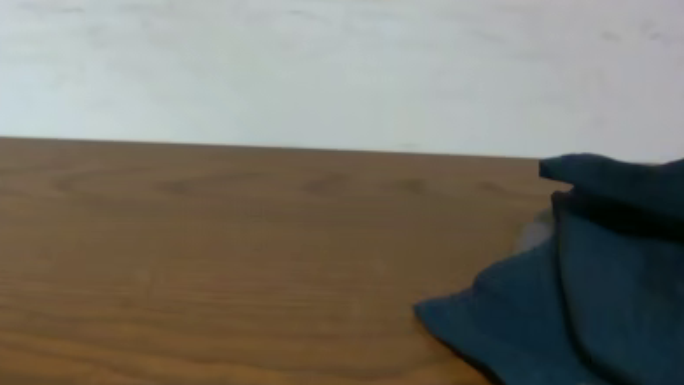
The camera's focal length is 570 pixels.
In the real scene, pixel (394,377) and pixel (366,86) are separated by 13 inches, point to point.
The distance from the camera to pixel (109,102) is 23 inches.
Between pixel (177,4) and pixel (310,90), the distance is 6 inches.
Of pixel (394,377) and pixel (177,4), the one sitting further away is pixel (177,4).
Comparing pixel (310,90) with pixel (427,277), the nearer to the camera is pixel (427,277).
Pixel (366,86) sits 23 inches from the camera.
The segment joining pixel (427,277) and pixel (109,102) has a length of 15 inches.
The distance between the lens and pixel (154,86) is 23 inches.
